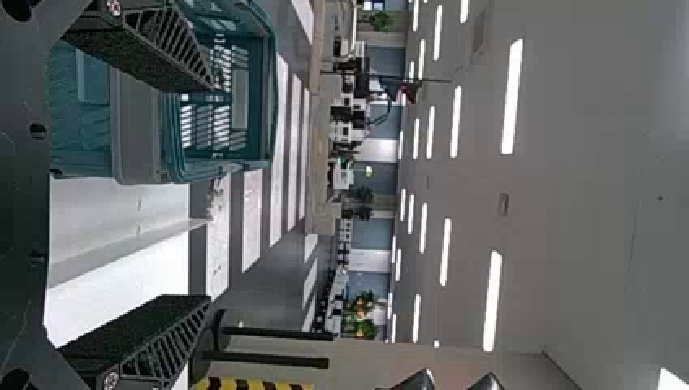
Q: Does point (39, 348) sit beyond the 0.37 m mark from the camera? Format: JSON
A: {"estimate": false}
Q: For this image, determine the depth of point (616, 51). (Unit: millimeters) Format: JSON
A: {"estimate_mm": 2366}
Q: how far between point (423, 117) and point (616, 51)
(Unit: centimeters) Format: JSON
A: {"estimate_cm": 745.4}
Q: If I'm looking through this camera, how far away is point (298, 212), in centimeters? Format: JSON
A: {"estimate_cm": 586.6}
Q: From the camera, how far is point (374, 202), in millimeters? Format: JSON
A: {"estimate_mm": 13619}
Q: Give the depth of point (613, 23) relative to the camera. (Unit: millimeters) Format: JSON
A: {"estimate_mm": 2406}
